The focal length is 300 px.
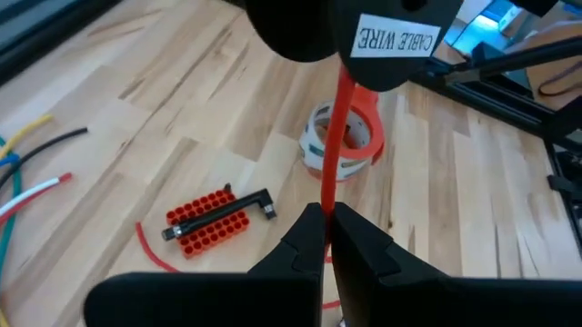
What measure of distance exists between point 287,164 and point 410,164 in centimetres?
17.4

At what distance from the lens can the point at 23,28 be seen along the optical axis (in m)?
0.323

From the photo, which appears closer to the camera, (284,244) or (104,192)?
(284,244)

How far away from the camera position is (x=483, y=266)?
34.4 centimetres

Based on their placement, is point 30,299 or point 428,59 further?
point 428,59

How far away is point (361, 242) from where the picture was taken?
71mm

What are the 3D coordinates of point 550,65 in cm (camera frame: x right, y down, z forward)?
(93.1, -36.5, 105.7)

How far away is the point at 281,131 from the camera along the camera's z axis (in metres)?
0.371

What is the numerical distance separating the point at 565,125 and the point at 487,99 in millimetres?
132

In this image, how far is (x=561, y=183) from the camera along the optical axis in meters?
0.456

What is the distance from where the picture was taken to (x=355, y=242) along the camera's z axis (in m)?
0.071

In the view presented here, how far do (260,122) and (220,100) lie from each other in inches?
2.28

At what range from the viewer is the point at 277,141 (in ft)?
1.182

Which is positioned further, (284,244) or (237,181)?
(237,181)

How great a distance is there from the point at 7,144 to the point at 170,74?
178 millimetres

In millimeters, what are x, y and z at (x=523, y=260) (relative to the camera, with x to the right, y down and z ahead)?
(287, 118, 365)

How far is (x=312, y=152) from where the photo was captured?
12.86 inches

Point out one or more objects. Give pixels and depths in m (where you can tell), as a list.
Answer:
- single red wire (326, 195)
- small red rectangular block (215, 238): 0.270 m
